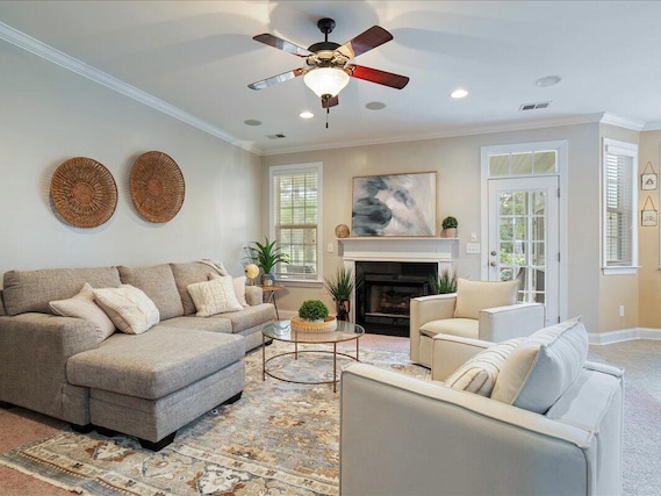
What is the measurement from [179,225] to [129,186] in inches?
29.6

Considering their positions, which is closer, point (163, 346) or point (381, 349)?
point (163, 346)

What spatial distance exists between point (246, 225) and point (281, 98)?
225 centimetres

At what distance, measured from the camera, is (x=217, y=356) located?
7.65 feet

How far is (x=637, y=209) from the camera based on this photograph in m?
4.55

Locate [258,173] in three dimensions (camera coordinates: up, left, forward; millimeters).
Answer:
(1184, 1153, 5707)

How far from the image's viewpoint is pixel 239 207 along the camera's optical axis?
5253mm

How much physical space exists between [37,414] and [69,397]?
53cm

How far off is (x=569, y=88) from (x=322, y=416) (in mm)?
3736

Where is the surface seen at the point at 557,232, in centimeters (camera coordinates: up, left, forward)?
(18, -274, 442)

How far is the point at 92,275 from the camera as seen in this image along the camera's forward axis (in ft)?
9.39

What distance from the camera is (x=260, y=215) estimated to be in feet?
18.9

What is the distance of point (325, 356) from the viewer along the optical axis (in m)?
3.67

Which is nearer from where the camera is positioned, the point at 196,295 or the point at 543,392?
the point at 543,392

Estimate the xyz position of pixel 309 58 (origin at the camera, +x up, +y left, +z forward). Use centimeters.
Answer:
(126, 14, 239)

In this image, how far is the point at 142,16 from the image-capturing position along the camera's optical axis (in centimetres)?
239

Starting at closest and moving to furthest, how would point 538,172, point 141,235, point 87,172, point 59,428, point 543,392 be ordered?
1. point 543,392
2. point 59,428
3. point 87,172
4. point 141,235
5. point 538,172

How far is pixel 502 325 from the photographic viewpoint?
2.85m

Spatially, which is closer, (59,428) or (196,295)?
(59,428)

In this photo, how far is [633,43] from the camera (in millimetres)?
2724

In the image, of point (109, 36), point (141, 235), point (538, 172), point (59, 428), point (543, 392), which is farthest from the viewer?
point (538, 172)

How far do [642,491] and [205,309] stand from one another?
3.27 m

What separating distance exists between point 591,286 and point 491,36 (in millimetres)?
3244
